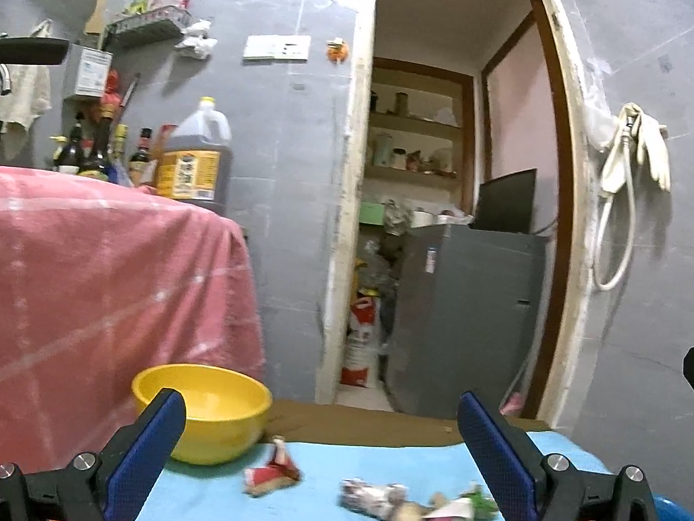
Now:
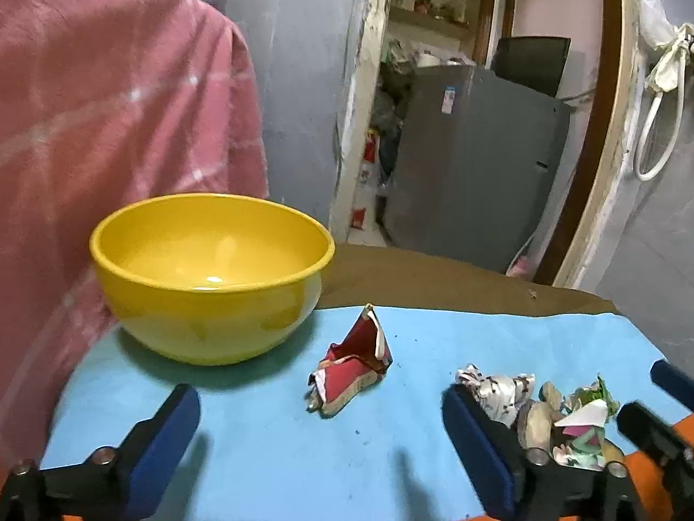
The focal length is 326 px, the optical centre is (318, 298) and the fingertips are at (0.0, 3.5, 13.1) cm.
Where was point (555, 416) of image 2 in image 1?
[425, 511]
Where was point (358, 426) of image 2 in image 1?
[272, 504]
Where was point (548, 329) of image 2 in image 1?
[450, 455]
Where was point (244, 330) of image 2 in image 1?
[210, 444]
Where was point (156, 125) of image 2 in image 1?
[173, 314]
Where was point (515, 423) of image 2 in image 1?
[390, 515]
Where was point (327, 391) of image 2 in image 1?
[253, 480]
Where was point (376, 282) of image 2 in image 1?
[311, 428]
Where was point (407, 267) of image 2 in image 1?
[340, 418]
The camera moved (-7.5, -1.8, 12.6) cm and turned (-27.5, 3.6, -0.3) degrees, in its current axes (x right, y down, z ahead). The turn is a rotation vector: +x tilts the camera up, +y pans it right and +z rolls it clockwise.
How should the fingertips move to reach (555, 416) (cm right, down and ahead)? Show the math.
In image 1: (425, 511)
Lens distortion: too large to triangulate
Depth ~ 16.2 cm
Right of the camera ~ 15.7 cm
Down from the camera ~ 7.8 cm
From the fingertips = (right, down, depth) - fingertips = (15.7, 7.8, 16.2) - (0.0, 3.5, 13.1) = (15.7, 4.3, 3.1) cm
Between the fingers? no
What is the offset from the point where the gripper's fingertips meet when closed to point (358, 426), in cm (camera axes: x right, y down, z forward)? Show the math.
In image 1: (272, 504)
Lens distortion: too large to triangulate
Depth ~ 15.5 cm
Right of the camera ~ 2.0 cm
Down from the camera ~ 6.5 cm
From the fingertips = (right, down, depth) - fingertips = (2.0, 6.5, 15.5) - (0.0, 3.5, 13.1) = (2.0, 3.0, 2.4) cm
Between the fingers? no
